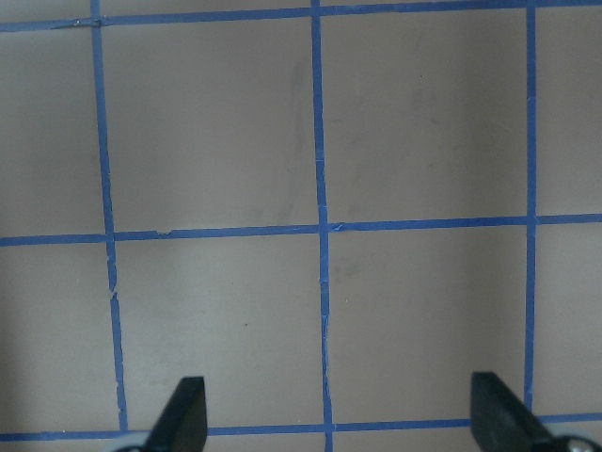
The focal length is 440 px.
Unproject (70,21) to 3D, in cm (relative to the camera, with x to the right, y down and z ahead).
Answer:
(-25.4, -22.6, 47.6)

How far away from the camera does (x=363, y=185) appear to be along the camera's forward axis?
1.604 feet

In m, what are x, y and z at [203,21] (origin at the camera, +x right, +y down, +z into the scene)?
(-0.107, -0.225, 0.475)

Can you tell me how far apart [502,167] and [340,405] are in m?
0.329

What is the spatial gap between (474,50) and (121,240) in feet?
1.459

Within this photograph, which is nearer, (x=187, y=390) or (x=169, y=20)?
(x=187, y=390)

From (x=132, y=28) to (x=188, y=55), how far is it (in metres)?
0.068

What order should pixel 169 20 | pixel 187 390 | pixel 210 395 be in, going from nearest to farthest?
1. pixel 187 390
2. pixel 169 20
3. pixel 210 395

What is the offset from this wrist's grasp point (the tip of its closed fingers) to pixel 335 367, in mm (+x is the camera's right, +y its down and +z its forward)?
(26, 104, 345)

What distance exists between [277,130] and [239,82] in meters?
0.067

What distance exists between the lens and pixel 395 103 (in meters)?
0.481

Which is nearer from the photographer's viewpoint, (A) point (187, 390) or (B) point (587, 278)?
(A) point (187, 390)

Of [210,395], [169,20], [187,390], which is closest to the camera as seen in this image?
[187,390]

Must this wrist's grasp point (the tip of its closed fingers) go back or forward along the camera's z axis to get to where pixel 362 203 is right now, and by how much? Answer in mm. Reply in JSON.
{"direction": "forward", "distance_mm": 330}

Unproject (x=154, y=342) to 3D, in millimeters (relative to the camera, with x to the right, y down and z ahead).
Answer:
(-170, 132, 503)

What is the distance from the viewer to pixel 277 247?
0.495 m

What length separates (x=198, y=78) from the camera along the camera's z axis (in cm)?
48.1

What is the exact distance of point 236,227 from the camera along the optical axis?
0.493m

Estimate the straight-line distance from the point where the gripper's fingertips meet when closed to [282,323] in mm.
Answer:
347

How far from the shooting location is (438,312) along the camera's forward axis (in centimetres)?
50.0

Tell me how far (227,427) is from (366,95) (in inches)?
16.21

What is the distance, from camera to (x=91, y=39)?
478mm

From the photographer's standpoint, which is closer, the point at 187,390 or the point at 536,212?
the point at 187,390

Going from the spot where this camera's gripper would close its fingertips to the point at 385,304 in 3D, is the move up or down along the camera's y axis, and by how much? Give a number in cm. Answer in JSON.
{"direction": "down", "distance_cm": 3.0}

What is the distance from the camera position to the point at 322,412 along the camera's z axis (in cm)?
50.9

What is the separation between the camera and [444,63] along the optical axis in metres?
0.477

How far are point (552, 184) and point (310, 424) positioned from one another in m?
0.389
